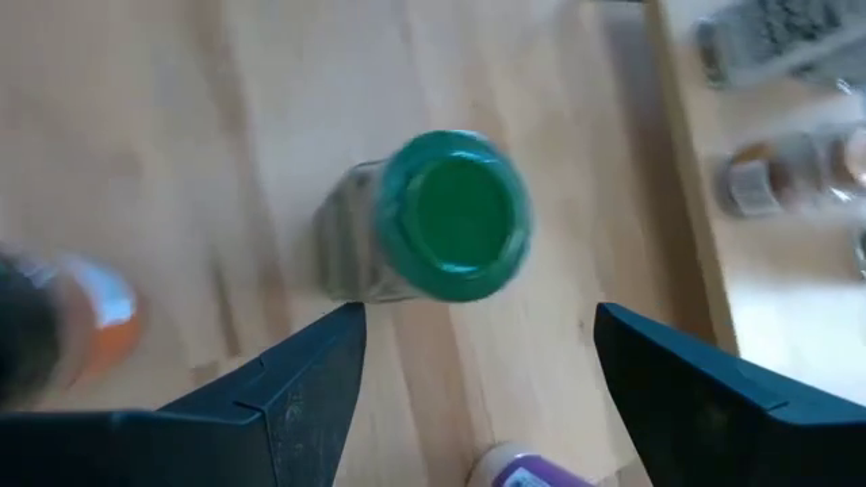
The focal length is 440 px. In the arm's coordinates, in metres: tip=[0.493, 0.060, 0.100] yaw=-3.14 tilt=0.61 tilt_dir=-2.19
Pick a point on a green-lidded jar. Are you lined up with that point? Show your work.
Green-lidded jar: pixel (440, 223)
Where the gripper would land if lowered straight down: (375, 308)
Error right in the picture ≈ -0.011 m, after correcting for the viewing angle (in raw pixels, the point is right of the landing spot)
Error up in the picture ≈ 0.023 m
Picture right, in the arm's axes = (cos(yaw), sin(yaw)) = (cos(-3.14), sin(-3.14)) = (-1.000, -0.002)
Picture up, in the arm's axes = (-sin(yaw), cos(yaw)) = (0.002, -1.000)
Move = error right · picture right + error up · picture up = -0.011 · (-1.000, -0.002) + 0.023 · (0.002, -1.000) = (0.011, -0.023) m
Goal = tip + move = (0.493, 0.060) + (0.011, -0.023) = (0.504, 0.037) m
Distance to move = √(0.011² + (-0.023)²) = 0.025 m
Lined up (within 0.02 m)? 0.025 ≥ 0.02, so no
